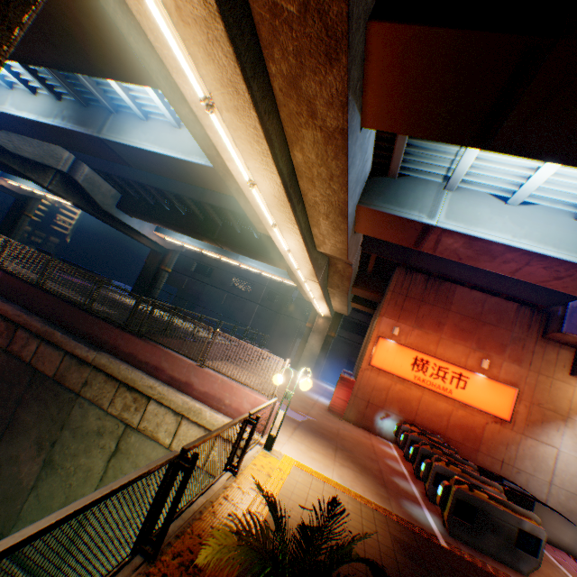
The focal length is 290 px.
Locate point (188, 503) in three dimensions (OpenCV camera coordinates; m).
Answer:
(-1.47, 3.17, 4.25)

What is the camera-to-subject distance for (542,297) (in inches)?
578

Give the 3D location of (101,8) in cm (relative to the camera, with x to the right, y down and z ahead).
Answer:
(-393, -588, 606)

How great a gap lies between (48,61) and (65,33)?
2.23 metres

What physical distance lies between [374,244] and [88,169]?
22.7m

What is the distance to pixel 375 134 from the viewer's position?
8344 mm

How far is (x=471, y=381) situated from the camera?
46.5 ft

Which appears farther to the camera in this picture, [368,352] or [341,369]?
[341,369]

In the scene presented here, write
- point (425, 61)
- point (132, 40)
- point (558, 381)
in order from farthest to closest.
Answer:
point (558, 381) > point (132, 40) > point (425, 61)

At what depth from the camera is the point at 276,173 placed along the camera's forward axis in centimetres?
668

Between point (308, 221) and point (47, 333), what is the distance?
977 centimetres

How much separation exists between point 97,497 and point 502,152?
25.5 ft

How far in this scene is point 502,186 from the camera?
27.3ft

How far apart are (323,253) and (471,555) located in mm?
11226

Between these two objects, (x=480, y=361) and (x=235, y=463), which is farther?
(x=480, y=361)

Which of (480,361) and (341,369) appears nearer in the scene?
(480,361)

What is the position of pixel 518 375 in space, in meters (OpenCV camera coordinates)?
(11.18, 4.22, 14.01)

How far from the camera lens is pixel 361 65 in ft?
15.9

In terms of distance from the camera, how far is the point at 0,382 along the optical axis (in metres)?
9.99

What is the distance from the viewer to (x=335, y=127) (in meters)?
5.47

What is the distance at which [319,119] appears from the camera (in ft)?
17.8

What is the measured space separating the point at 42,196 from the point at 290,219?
51.9 metres

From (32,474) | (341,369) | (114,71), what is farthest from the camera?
(341,369)
